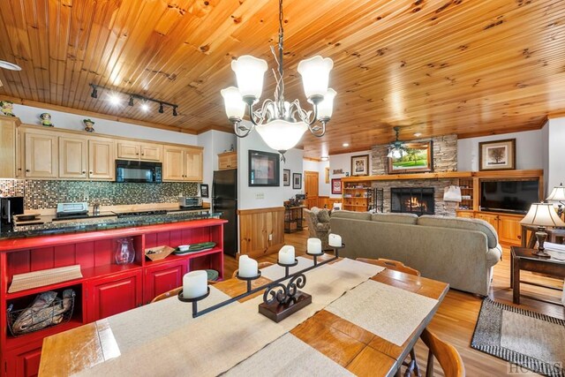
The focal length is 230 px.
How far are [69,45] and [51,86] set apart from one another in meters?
1.39

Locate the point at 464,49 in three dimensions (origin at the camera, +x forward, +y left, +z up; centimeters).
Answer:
(210, -163, 124)

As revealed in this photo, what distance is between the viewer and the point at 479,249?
2736 mm

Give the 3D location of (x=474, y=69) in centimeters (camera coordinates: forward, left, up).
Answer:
(245, -200, 124)

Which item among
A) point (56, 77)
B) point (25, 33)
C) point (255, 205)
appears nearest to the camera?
point (25, 33)

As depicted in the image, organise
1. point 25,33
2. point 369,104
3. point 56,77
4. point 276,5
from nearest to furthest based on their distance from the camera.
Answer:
point 276,5, point 25,33, point 56,77, point 369,104

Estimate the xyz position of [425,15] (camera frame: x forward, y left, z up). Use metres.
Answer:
(1.66, -1.01, 1.22)

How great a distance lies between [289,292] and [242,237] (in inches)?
126

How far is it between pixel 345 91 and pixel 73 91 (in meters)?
3.53

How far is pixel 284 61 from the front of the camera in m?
2.26

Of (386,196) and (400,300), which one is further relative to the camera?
(386,196)

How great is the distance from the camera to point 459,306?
2621 millimetres

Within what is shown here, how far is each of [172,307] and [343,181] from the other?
6.91m

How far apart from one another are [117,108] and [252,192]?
2563 mm

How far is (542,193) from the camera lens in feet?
15.2

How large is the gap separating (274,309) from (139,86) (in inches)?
118

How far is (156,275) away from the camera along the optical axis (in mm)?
2072

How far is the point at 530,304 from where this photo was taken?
2.63 meters

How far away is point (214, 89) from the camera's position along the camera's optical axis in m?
2.89

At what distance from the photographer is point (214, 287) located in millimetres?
1441

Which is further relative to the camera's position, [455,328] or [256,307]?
[455,328]

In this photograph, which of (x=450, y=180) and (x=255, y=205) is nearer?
(x=255, y=205)

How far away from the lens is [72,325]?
1663 mm
